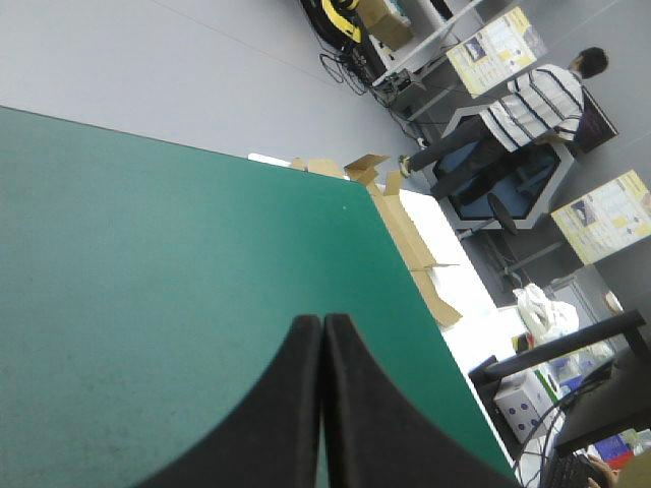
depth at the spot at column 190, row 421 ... 0.45 m
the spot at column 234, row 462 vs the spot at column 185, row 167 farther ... the spot at column 185, row 167
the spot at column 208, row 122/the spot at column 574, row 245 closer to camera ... the spot at column 208, row 122
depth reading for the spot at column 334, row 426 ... 0.09 m
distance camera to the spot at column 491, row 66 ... 4.09 m
